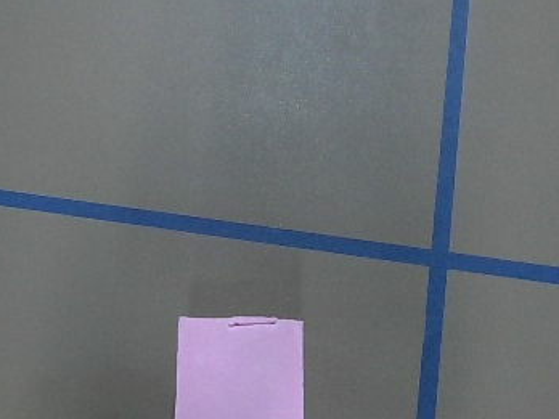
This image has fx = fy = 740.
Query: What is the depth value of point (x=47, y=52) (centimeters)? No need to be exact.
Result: 47 centimeters
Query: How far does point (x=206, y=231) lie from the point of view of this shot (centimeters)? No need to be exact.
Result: 44 centimeters
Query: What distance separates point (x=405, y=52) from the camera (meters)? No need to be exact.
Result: 0.47 meters
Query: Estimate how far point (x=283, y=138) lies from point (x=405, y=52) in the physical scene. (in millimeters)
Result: 95 millimeters
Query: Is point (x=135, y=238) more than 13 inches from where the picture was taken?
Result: Yes
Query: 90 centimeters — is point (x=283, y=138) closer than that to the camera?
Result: Yes
